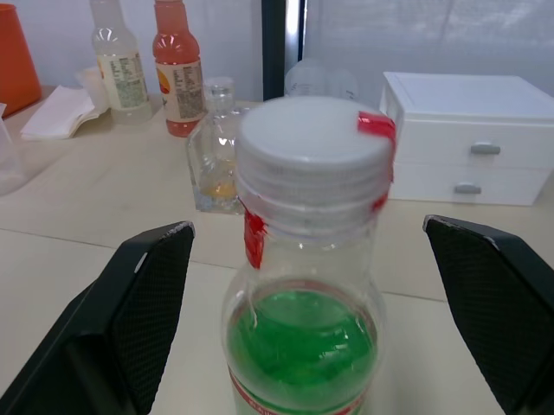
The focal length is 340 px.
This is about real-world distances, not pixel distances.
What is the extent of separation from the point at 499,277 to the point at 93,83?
1.851 ft

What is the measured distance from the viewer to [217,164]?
330 mm

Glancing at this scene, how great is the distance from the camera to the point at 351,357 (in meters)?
0.107

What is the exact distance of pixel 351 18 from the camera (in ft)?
2.104

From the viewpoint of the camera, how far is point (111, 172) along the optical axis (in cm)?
42.3

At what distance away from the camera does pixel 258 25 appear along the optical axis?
2.231 ft

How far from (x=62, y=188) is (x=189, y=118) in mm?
187

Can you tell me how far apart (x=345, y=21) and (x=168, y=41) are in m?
0.377

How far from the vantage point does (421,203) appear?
1.206 feet

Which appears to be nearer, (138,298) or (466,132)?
(138,298)

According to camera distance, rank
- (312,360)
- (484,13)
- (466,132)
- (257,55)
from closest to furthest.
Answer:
(312,360) < (466,132) < (484,13) < (257,55)

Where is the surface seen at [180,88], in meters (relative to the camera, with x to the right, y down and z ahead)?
(-0.133, -0.161, 0.461)

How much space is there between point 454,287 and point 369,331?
39mm

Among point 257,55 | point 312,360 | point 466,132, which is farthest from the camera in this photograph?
point 257,55

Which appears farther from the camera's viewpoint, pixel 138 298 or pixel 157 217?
pixel 157 217

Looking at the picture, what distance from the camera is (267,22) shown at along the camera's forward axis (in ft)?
2.169

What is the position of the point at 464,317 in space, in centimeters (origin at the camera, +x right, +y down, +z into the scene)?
(4.6, 2.7, 8.2)

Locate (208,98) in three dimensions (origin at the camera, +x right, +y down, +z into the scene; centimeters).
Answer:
(-6.8, -10.7, 33.3)

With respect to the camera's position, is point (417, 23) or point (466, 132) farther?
point (417, 23)

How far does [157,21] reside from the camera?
0.428 m

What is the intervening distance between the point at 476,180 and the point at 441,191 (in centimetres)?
3.6

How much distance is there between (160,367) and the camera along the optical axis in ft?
0.244

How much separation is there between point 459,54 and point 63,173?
2.269 feet
